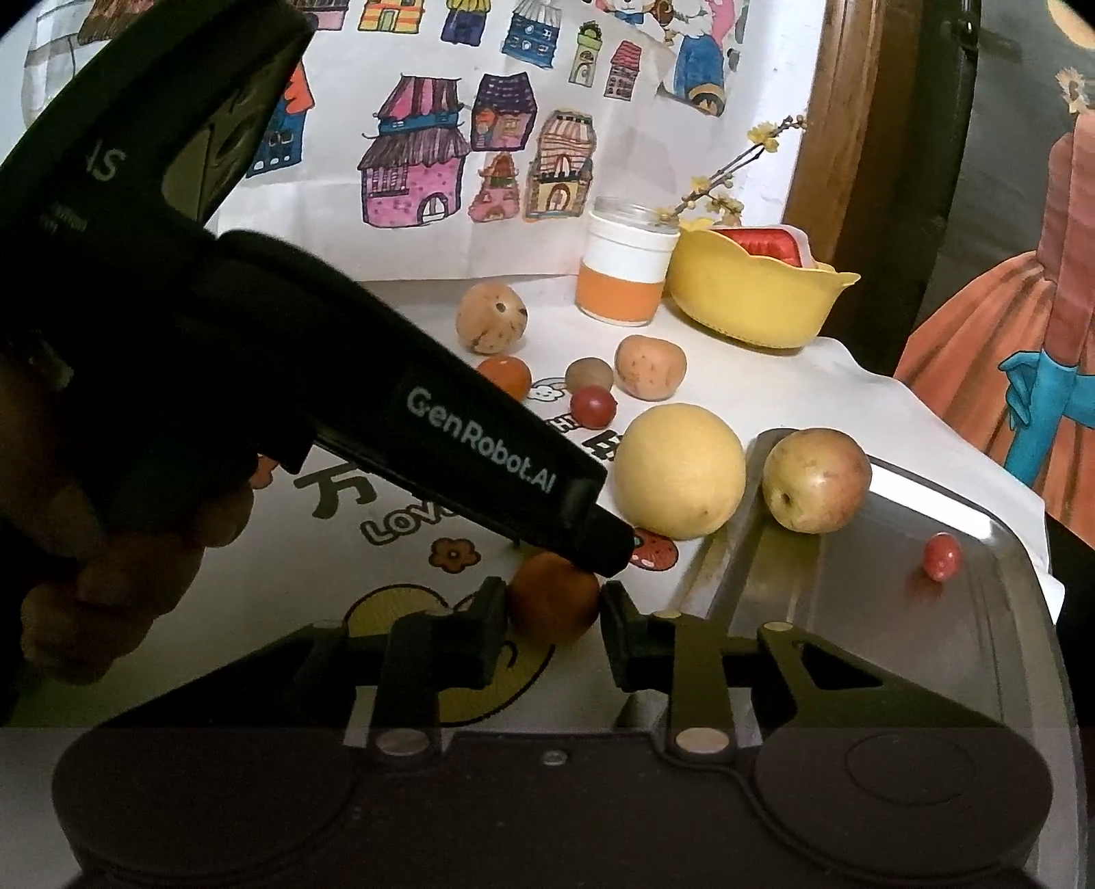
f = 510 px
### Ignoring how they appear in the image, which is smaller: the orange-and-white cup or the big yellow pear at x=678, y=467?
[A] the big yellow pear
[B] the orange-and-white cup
A

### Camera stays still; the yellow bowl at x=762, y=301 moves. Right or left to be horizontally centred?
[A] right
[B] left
B

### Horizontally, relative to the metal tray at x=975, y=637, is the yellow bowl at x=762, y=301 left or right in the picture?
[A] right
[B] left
B

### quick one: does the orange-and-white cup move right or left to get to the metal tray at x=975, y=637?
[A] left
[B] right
B

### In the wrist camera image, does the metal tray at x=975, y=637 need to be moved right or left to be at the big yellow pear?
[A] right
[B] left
B

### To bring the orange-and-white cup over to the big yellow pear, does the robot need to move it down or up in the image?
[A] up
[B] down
B

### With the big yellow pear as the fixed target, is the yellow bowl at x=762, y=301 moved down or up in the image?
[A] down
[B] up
A

